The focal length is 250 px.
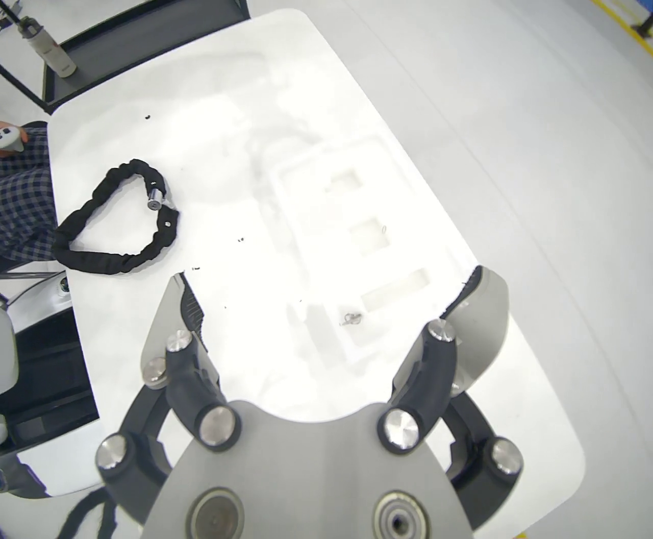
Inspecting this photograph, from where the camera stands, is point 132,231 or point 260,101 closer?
point 132,231

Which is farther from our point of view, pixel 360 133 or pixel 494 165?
pixel 494 165

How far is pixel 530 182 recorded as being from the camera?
103.0cm

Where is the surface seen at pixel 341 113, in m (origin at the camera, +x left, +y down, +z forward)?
(-0.044, -0.263, 0.424)

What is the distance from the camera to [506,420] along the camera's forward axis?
0.30 metres

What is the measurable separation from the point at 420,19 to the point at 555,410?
1900mm

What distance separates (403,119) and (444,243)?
1069 mm

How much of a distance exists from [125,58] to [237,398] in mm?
1139

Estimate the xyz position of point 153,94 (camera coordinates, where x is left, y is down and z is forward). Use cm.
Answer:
(32.3, -33.2, 46.3)

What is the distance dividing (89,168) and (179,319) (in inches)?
21.01

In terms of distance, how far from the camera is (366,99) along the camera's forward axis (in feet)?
1.40

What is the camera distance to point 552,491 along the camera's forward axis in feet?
0.91

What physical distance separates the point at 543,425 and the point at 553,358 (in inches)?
32.71

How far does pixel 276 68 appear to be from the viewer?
18.11 inches

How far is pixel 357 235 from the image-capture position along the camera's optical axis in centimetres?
34.8

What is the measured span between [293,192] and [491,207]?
40.83 inches

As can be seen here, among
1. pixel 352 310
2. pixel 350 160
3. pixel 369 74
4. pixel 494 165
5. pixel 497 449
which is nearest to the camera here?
pixel 497 449

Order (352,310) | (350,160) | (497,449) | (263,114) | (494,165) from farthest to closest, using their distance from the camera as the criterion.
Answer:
(494,165) > (263,114) > (350,160) > (352,310) > (497,449)

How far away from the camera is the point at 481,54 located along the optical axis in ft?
3.96

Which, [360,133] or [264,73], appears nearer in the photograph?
[360,133]

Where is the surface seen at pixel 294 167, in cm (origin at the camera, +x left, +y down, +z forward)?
(3.4, -14.2, 36.9)

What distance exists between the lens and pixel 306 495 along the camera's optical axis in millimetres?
47

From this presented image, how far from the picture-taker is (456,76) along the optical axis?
1.18m
